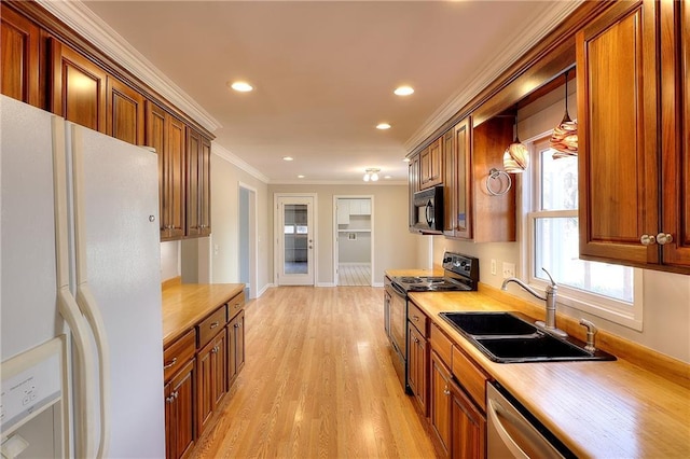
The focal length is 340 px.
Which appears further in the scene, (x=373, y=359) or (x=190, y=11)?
(x=373, y=359)

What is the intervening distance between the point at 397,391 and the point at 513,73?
2566 mm

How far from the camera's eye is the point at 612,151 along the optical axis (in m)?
1.17

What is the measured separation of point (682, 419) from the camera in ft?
3.36

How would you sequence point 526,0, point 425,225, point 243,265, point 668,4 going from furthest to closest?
point 243,265
point 425,225
point 526,0
point 668,4

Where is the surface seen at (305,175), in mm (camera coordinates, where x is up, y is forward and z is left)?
(1082, 6672, 782)

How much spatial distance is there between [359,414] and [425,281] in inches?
52.9

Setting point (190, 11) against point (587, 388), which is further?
point (190, 11)

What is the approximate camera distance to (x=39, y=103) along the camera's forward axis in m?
1.36

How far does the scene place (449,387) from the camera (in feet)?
6.02

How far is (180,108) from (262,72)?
0.85 meters

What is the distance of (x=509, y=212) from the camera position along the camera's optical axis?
2.49m

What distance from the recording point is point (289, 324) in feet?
16.0

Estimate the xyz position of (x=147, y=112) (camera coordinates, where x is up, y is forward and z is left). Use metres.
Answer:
(0.74, 2.13, 1.25)

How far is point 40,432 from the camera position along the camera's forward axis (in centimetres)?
84

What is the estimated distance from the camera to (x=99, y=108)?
1.71m

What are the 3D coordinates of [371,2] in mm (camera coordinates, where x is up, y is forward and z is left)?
(974, 1440, -113)

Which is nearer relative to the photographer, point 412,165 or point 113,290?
point 113,290

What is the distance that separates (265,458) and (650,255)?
2.26 meters

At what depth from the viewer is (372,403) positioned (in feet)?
9.01

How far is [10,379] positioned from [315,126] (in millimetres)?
2909

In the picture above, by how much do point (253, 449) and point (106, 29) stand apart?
254 cm

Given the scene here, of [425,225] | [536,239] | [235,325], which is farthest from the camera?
[425,225]
